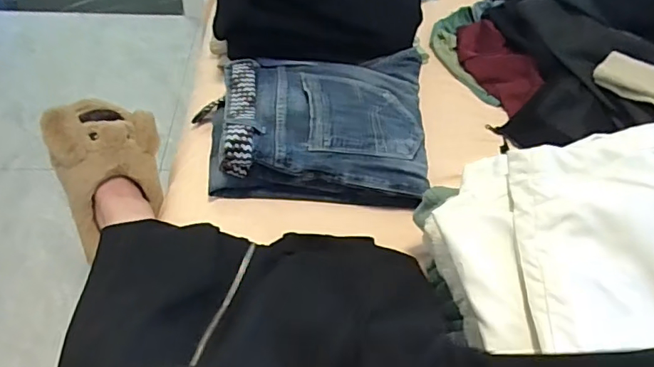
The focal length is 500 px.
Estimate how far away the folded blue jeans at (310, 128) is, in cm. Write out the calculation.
Edge pixels: (192, 122), (422, 122)
True span ≈ 34.3 cm
Apparent span = 422 - 192 = 230 px
Depth = focal length × true span / apparent span = 500 × 34.3 / 230 = 74.6 cm
